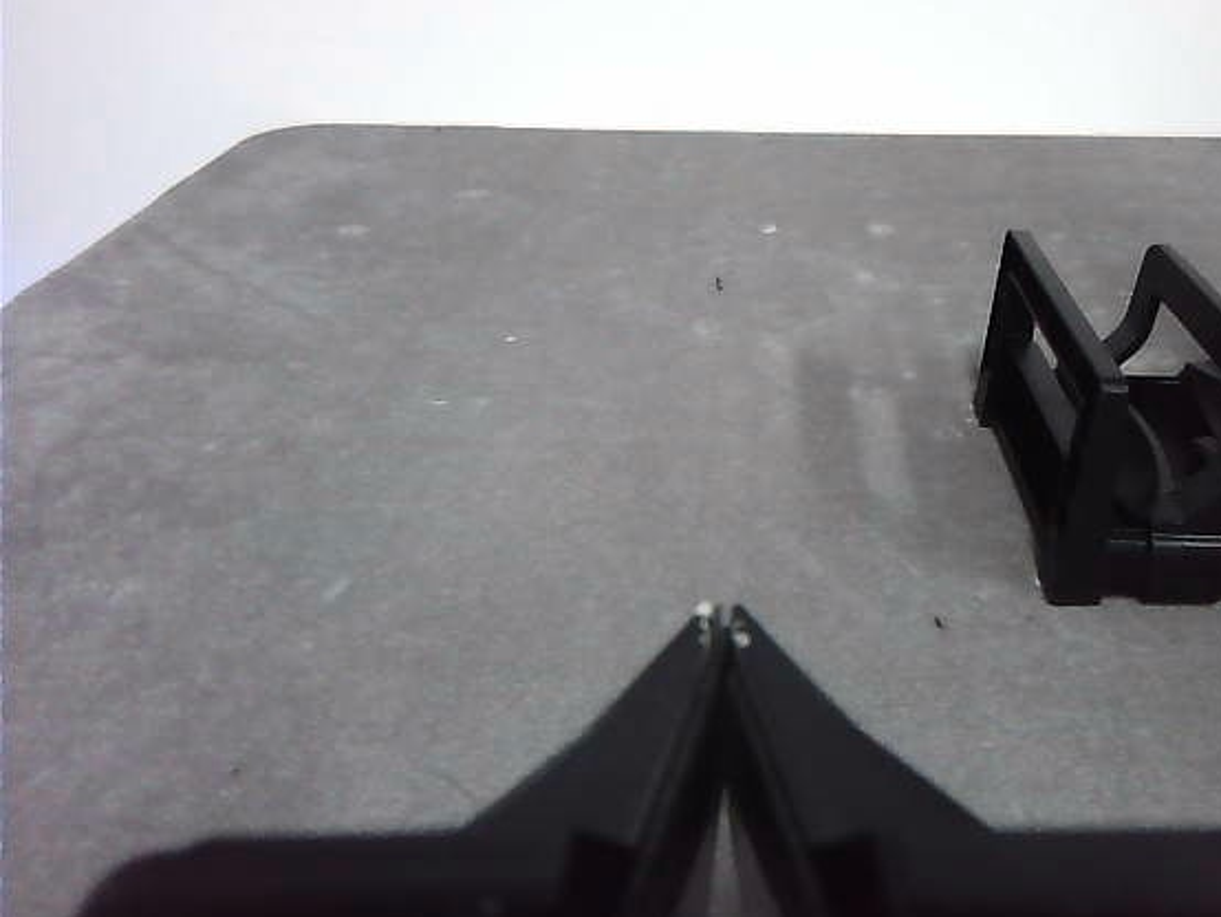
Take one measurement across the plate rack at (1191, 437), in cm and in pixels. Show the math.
True span: about 11.4 cm
Opposite edges: (1191, 265), (1191, 602)
Span in the image = 602 - 265 = 337 px
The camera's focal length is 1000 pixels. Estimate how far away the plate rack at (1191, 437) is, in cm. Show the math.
Distance = focal length * true span / span in the image = 1000 * 11.4 / 337 = 33.8 cm
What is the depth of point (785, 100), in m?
0.742
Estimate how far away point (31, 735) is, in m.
0.262
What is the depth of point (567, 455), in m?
0.375
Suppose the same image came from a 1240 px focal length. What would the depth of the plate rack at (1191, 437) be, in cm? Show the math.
Distance = focal length * true span / span in the image = 1240 * 11.4 / 337 = 41.9 cm
